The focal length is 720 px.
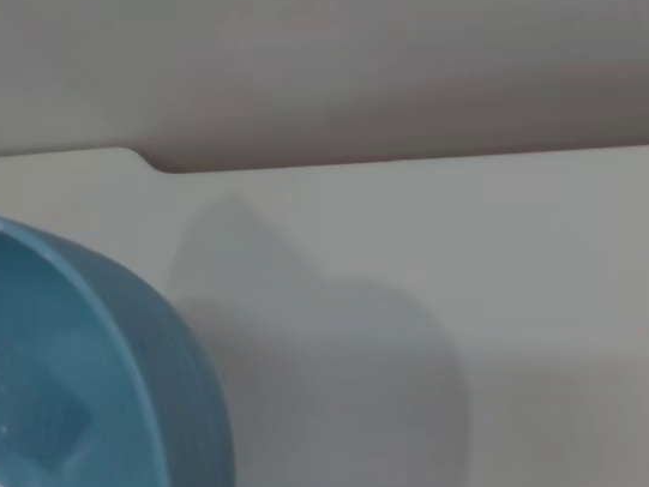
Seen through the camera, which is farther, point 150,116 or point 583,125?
point 150,116

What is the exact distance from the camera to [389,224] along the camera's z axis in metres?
0.336

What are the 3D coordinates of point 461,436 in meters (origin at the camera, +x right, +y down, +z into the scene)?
(0.050, 0.071, 0.268)

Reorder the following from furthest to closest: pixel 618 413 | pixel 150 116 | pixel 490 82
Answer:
pixel 150 116, pixel 490 82, pixel 618 413

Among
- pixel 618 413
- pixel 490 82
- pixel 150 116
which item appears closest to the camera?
pixel 618 413

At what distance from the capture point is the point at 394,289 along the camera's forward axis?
1.036ft

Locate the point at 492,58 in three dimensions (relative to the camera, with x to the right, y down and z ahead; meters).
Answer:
(0.071, -0.079, 0.307)

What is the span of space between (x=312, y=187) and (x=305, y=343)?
88 millimetres

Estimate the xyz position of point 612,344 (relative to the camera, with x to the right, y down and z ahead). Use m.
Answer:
(0.103, 0.036, 0.261)

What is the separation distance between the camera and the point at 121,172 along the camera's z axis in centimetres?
45.0

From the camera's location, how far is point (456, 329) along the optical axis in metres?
0.292

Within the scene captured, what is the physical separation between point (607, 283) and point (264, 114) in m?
0.198

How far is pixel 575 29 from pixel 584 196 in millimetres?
67

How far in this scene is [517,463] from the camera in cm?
25.4

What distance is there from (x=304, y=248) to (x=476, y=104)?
106 millimetres

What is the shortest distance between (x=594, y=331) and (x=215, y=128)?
238 millimetres

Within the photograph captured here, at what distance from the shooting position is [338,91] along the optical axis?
0.353m

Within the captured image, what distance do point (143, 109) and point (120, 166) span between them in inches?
2.00

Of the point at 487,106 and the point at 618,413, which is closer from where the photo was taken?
the point at 618,413

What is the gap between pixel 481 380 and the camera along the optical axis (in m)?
0.276

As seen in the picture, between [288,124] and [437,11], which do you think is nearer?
[437,11]

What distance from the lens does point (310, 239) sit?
1.159 ft

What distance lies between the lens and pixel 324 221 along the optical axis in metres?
0.355
